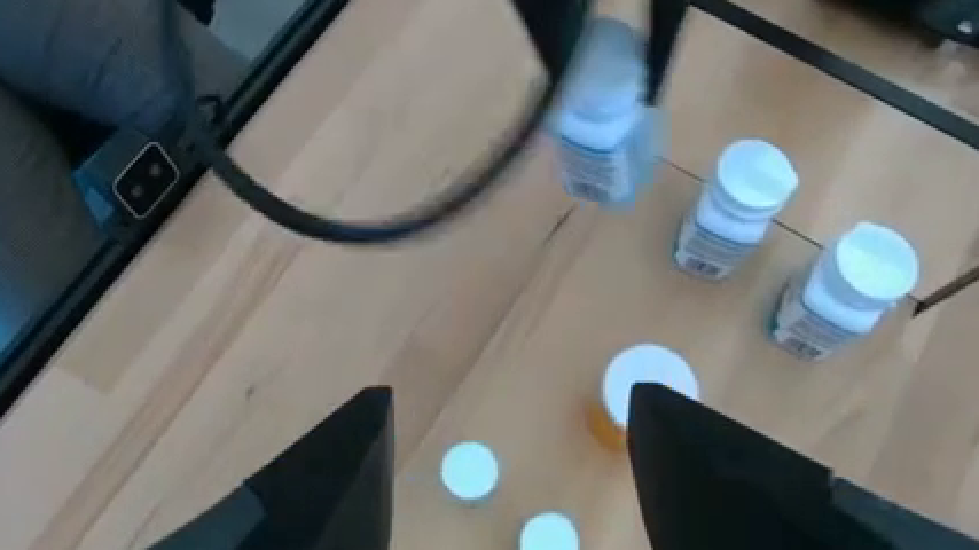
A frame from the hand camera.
Operator: If someone pokes the left side of the white cap at 468,461 from the camera's perspective, does it slide farther or closer with respect to the white bottle at 750,189?
Robot: closer
Operator: To shift the view from the white cap at 468,461 toward the white bottle at 750,189, should the camera pan left or right?
Robot: right
